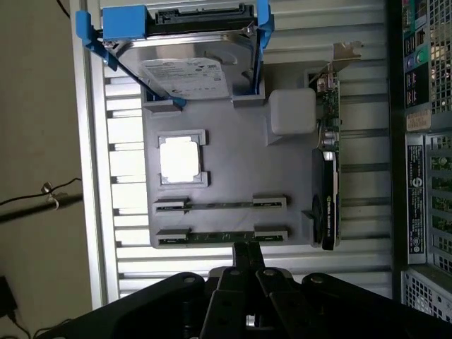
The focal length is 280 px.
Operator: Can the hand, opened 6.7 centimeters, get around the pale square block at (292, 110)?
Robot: Yes
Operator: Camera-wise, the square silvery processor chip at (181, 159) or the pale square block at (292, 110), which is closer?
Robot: The pale square block
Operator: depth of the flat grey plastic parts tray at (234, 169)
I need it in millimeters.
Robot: 318 millimeters
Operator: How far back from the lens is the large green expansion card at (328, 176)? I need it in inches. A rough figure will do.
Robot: 9 inches
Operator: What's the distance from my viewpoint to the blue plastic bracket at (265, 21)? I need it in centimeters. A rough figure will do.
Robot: 15 centimeters
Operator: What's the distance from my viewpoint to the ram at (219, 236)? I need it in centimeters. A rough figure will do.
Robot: 31 centimeters
